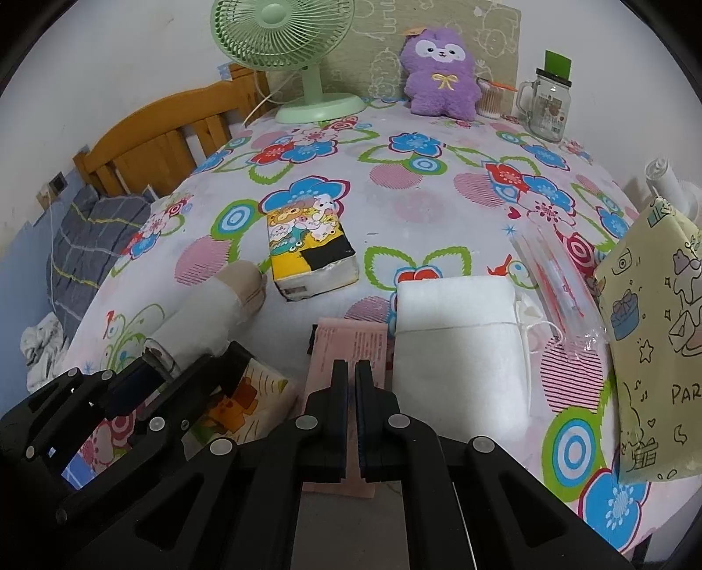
Would the yellow cartoon-print fabric box @ [313, 256] go between two walls 2 cm apart? Answer yes or no.
Answer:
No
How far does the yellow cartoon-print fabric box @ [313, 256] lie from the point of view of this shot? Roughly is fine. Tell me briefly.
Answer:
I'd say 16 cm.
